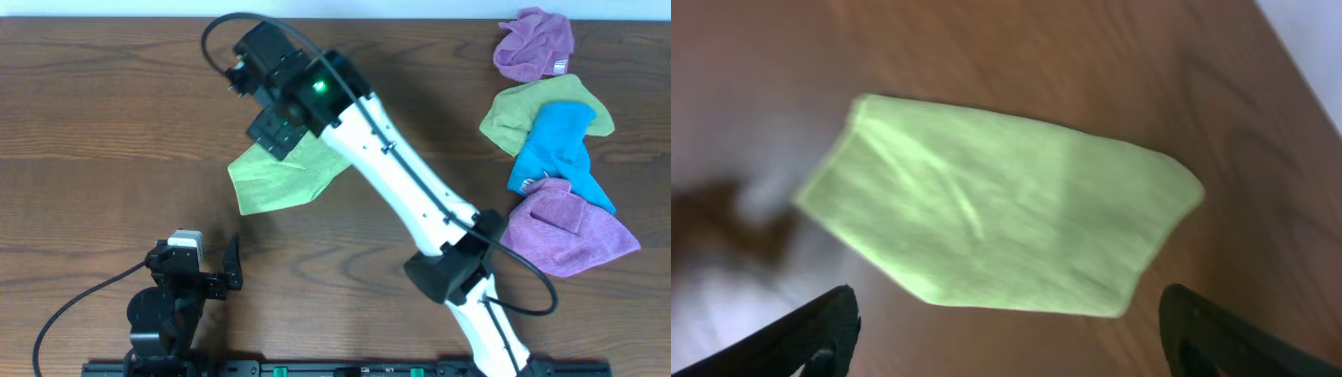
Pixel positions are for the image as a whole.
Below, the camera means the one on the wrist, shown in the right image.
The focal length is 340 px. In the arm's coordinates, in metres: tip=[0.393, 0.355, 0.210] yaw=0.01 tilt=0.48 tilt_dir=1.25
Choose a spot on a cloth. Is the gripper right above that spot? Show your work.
Cloth: at (997, 224)
Where the gripper would land: (964, 229)
Offset right in the picture ≈ 0.030 m
Offset up in the picture ≈ 0.005 m
Picture right, in the arm's axes = (cos(yaw), sin(yaw)) = (cos(0.01), sin(0.01)) = (1.000, 0.010)
Picture up, in the arm's axes = (-sin(yaw), cos(yaw)) = (-0.010, 1.000)
Move = offset right * picture right + offset up * picture up = 0.030 * (1.000, 0.010) + 0.005 * (-0.010, 1.000) = (0.030, 0.005) m
New position = tip + move = (0.393, 0.355) + (0.030, 0.005) = (0.423, 0.360) m
Length of the move = sqrt(0.030^2 + 0.005^2) = 0.030 m
Lined up (within 0.02 m)? 0.030 >= 0.02, so no
